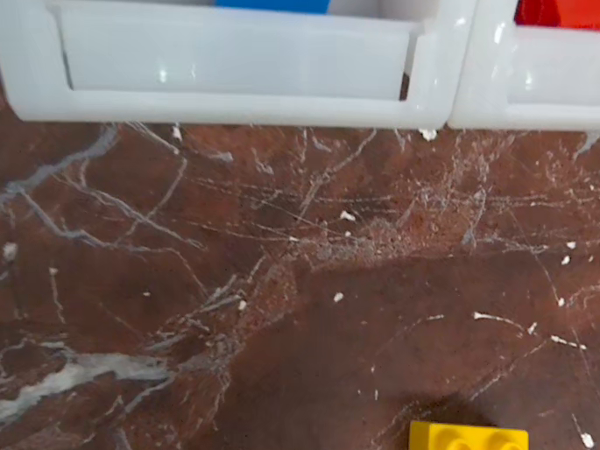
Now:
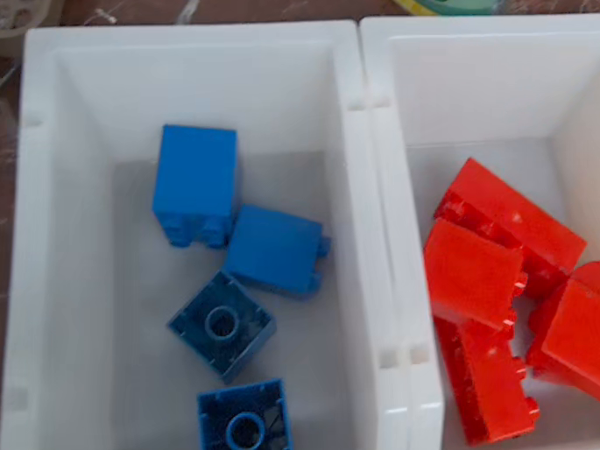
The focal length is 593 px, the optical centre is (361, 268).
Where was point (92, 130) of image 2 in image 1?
out of view
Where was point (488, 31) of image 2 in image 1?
out of view
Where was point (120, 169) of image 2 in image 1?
out of view
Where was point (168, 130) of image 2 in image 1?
out of view
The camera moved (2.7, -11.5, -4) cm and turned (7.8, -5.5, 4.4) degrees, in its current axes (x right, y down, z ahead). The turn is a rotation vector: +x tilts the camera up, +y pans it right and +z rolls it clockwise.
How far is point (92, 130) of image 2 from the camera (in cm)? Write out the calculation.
In image 1: out of view, so can't triangulate
Depth by eye ≈ 24.8 cm
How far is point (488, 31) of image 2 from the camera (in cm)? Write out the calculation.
In image 1: out of view, so can't triangulate
Depth by eye ≈ 23.4 cm
